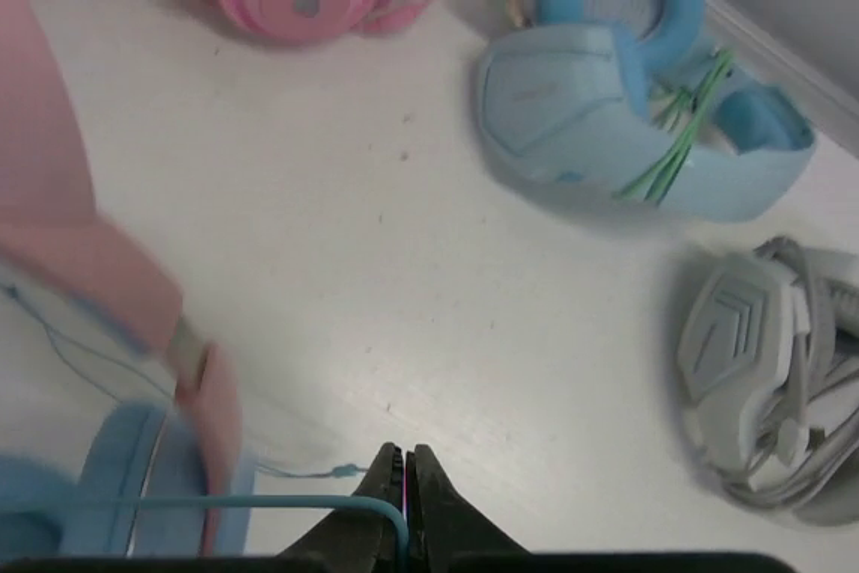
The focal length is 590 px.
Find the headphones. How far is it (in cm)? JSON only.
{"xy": [569, 86], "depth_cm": 32.6}
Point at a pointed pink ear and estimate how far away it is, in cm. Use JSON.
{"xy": [3, 138], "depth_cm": 12.3}
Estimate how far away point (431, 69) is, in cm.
40.9
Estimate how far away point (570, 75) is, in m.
0.33
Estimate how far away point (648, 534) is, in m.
0.44
